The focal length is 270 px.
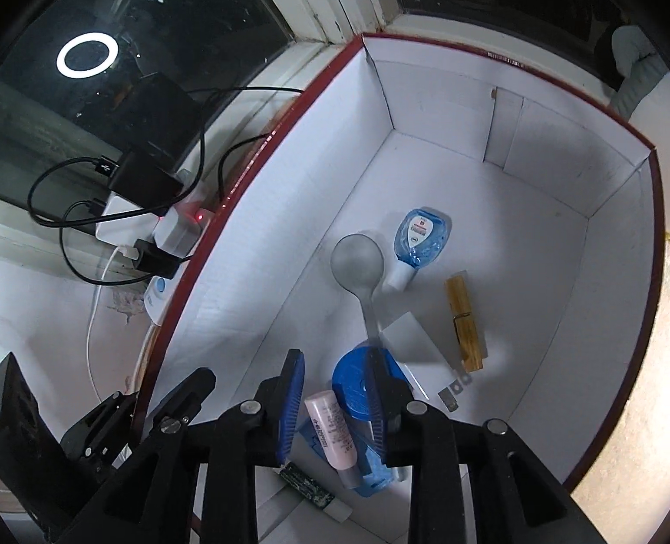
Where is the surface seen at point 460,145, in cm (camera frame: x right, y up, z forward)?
(9.8, 10.0, 17.8)

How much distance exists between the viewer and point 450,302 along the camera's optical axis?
0.507ft

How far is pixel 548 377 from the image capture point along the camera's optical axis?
0.125 m

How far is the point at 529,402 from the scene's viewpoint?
0.411 ft

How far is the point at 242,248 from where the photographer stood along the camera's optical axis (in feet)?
0.445

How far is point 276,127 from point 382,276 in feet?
0.384

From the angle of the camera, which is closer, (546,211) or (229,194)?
(229,194)

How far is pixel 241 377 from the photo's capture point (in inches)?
7.65

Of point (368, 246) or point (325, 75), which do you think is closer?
point (325, 75)

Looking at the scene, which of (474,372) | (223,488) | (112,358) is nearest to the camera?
(223,488)

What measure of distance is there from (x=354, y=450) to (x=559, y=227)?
0.215 m

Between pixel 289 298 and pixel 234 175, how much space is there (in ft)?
0.520

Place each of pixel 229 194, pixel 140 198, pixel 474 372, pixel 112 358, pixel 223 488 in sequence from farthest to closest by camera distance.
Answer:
pixel 112 358 → pixel 140 198 → pixel 474 372 → pixel 229 194 → pixel 223 488

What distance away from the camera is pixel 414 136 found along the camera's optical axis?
0.200 m

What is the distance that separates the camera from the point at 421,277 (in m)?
0.173

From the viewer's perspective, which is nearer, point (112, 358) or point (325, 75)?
point (325, 75)

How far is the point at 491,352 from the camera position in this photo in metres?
0.146

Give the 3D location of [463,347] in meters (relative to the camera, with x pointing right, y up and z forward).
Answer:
(0.079, -0.045, 0.146)

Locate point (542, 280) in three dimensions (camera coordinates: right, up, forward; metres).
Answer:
(0.142, -0.003, 0.144)

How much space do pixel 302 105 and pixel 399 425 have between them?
146 mm

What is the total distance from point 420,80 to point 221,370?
23.9cm

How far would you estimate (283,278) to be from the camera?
0.604ft

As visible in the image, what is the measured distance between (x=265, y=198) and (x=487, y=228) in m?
0.147
